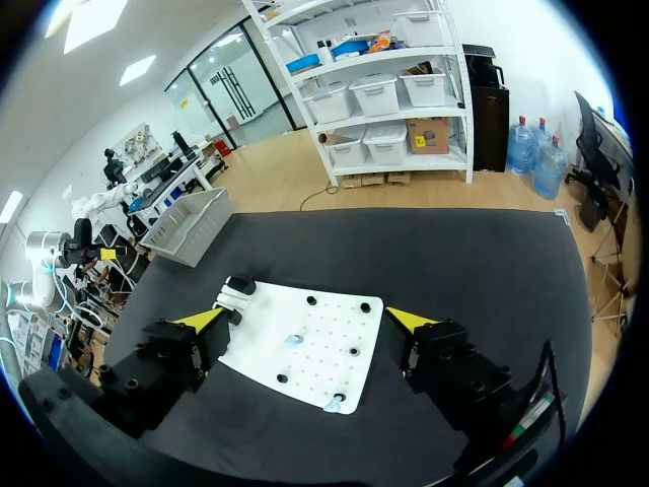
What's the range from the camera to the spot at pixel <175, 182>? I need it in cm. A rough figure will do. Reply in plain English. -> The spot at pixel <175, 182> sits 154 cm from the camera.
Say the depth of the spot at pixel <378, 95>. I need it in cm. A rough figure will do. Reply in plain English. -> From where the picture was taken, the spot at pixel <378, 95> is about 107 cm away.
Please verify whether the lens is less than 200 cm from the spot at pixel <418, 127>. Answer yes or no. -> Yes.
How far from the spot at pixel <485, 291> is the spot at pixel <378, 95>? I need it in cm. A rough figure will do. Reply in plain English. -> Between the spot at pixel <378, 95> and the spot at pixel <485, 291>, the distance is 129 cm.
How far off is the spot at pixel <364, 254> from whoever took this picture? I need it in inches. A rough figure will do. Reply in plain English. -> Along the camera's viewing axis, the spot at pixel <364, 254> is 13 in out.
